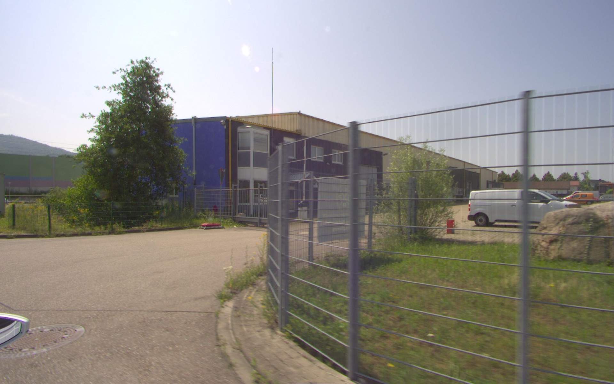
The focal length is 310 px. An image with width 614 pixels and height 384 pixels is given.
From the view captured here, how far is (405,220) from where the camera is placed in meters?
11.6

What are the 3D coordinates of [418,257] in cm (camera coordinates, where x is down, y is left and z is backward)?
(155, -302, -851)

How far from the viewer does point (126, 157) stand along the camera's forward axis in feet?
64.1

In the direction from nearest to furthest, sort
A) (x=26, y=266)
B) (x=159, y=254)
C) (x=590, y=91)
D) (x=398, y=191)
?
1. (x=590, y=91)
2. (x=26, y=266)
3. (x=159, y=254)
4. (x=398, y=191)

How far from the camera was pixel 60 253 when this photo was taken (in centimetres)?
870

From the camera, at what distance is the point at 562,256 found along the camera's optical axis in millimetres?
7153

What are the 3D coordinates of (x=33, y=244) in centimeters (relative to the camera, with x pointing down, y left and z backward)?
(146, 905, -1036)

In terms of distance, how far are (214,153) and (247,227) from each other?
742 cm

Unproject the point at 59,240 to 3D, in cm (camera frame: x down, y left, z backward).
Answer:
(147, 897, -1136)

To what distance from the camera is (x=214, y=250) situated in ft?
30.9

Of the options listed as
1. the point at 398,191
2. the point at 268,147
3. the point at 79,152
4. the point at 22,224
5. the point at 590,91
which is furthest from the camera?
the point at 268,147

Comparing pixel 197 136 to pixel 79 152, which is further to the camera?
pixel 197 136

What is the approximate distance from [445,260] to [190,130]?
21.2 m

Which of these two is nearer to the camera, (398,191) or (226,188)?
(398,191)

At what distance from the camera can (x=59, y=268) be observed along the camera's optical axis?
6831 mm

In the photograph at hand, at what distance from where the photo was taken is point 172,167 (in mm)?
19245

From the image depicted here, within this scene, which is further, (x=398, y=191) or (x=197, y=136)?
(x=197, y=136)

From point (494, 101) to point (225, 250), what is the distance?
848cm

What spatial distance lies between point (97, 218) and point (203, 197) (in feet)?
19.9

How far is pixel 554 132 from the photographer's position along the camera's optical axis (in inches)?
73.3

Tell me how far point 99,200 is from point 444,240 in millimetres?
18881

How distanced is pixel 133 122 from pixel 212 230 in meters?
9.50

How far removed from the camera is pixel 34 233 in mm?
12729
